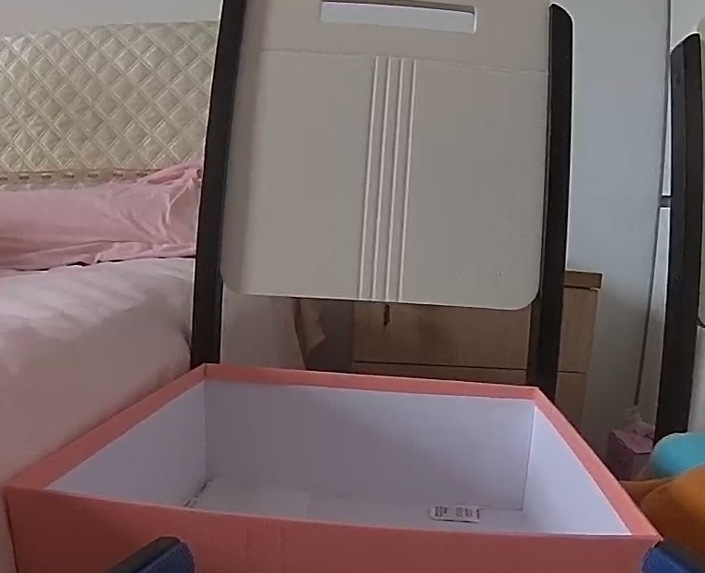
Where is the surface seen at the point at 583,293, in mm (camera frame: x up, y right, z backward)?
(-6, 367, -1069)

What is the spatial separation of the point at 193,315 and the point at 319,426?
150 millimetres

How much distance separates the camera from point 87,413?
39.8 cm

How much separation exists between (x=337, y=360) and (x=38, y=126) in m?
0.820

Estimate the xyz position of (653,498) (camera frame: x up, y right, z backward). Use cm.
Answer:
(-12.7, 18.4, -38.2)

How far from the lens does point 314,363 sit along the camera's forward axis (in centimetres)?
123.8

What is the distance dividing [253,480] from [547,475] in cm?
26.1

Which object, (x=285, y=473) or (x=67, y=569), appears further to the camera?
(x=285, y=473)

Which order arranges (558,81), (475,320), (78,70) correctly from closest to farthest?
(558,81), (475,320), (78,70)

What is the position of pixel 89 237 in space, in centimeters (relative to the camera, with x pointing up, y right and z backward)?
(8.5, -41.4, -103.8)

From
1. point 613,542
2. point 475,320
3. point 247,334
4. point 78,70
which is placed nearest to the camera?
point 613,542

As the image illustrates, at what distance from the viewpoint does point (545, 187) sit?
61.7 centimetres

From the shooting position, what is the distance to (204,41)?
53.57 inches

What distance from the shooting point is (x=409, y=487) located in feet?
1.921

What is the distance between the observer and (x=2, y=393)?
342 millimetres

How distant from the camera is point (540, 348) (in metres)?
0.612

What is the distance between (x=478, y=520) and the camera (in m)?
0.552

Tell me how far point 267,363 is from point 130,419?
1.621ft

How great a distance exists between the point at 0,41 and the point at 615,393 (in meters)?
1.623

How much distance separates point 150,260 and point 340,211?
1.408ft

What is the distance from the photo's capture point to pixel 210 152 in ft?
2.026

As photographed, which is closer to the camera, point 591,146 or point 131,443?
point 131,443

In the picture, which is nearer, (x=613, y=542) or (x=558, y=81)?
(x=613, y=542)
